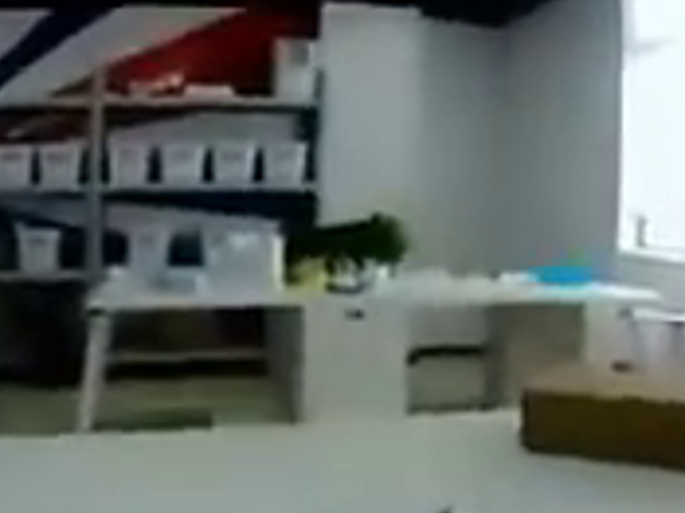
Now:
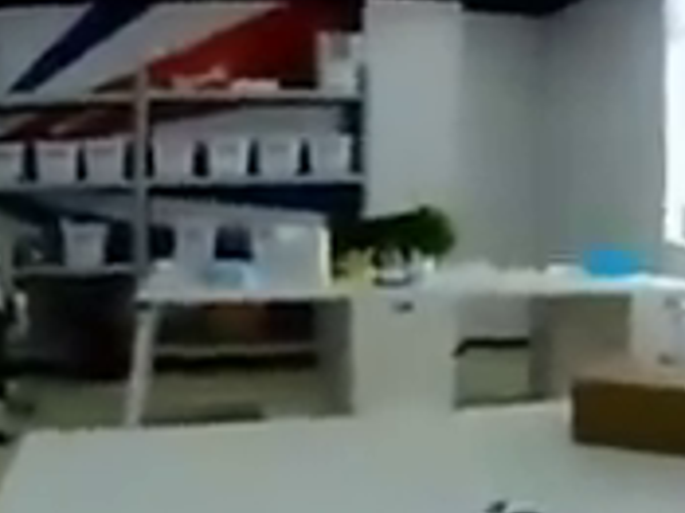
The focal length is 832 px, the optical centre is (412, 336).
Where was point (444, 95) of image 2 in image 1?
[400, 104]
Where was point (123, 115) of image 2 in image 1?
[79, 120]
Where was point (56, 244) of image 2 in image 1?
[10, 249]
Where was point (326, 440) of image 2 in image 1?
[278, 447]
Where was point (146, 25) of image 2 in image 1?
[104, 29]
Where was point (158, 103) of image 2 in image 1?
[114, 108]
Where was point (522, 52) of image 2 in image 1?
[479, 62]
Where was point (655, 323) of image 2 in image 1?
[610, 331]
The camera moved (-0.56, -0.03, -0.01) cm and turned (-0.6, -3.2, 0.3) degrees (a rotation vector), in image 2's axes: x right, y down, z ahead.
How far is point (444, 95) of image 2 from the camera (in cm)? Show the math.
Match in image 1: (400, 104)
Lens distortion: small
Without the rotation = (400, 104) rotated by (0.6, 3.2, -0.3) degrees = (445, 94)
Disparity in x = 445 - 444 = 1 px, too small to triangulate
Estimated depth ≈ 600.6 cm
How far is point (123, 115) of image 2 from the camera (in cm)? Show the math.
Match in image 1: (79, 120)
Lens distortion: too large to triangulate
Estimated depth ≈ 559.4 cm
